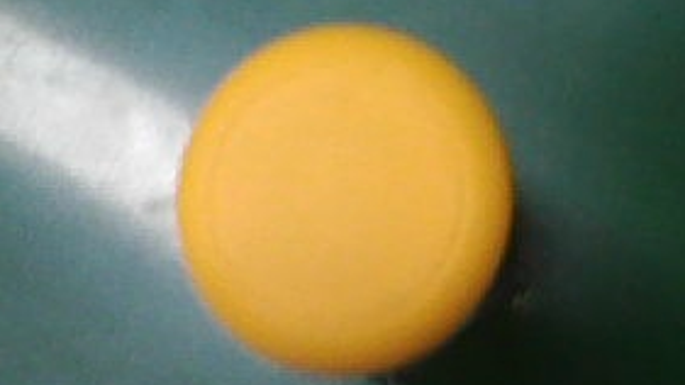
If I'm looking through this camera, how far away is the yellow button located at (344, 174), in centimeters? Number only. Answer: 13.1
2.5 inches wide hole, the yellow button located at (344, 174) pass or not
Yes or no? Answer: yes
